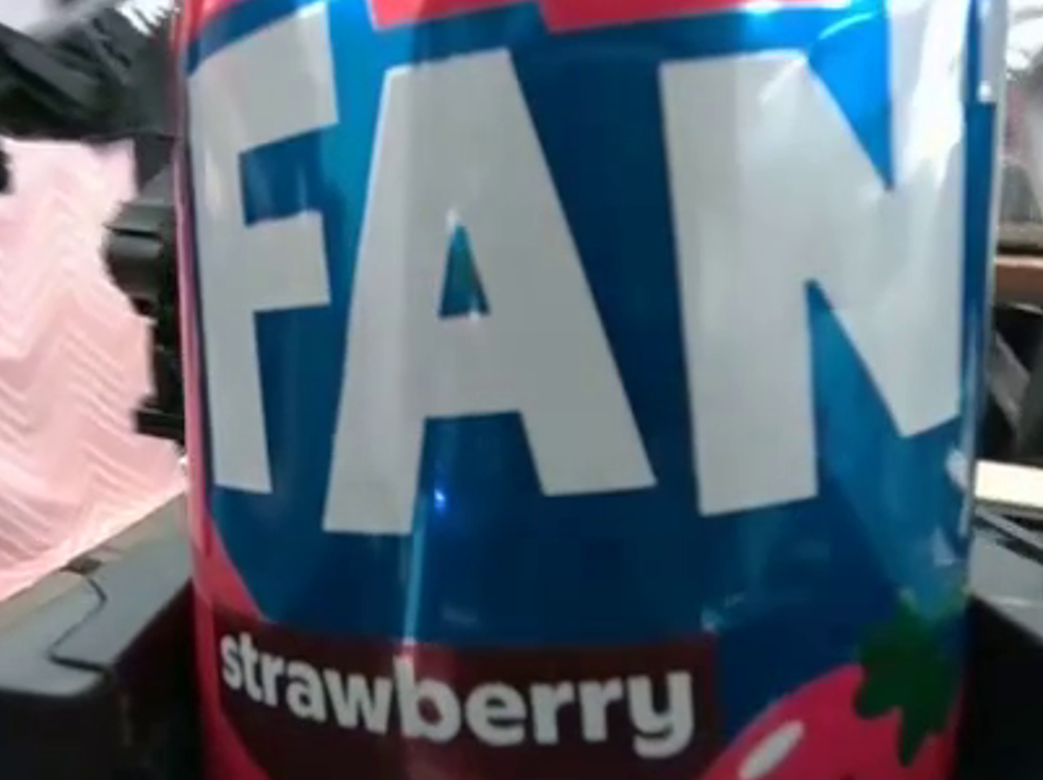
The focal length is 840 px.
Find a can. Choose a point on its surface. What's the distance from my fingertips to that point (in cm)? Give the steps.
Where the fingertips would meet: pixel (539, 519), depth ≈ 10.9 cm
Can: pixel (591, 152), depth ≈ 5.5 cm
Forward = object depth - fingertip depth = 5.5 - 10.9 = -5.4 cm
Right of the fingertips ≈ -0.2 cm
Down from the fingertips ≈ -3.3 cm
Straight-line distance = √(forward² + right² + down²) = √((-5.4)² + (-0.2)² + (-3.3)²) = 6.3 cm
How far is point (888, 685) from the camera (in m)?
0.06
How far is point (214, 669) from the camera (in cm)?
6.9
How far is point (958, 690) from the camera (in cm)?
6.7
